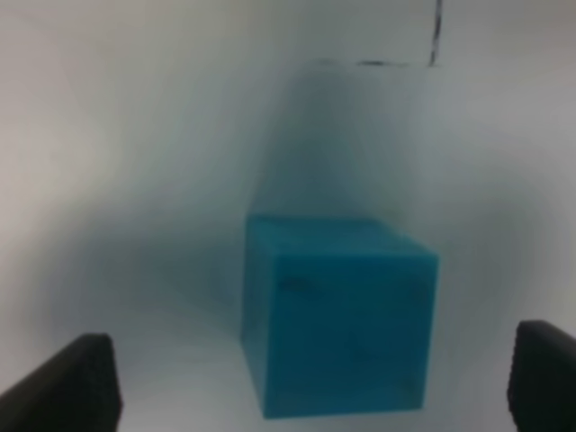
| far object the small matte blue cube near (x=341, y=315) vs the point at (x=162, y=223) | The point at (x=162, y=223). |
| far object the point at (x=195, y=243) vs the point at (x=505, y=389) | The point at (x=505, y=389). |
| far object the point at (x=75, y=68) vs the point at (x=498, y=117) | The point at (x=498, y=117). |
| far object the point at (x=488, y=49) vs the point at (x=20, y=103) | The point at (x=488, y=49). |
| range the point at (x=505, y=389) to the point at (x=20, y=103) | 0.174 metres. |
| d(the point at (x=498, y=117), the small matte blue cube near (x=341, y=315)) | 0.088 metres. |
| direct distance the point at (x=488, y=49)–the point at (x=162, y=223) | 0.109 metres. |
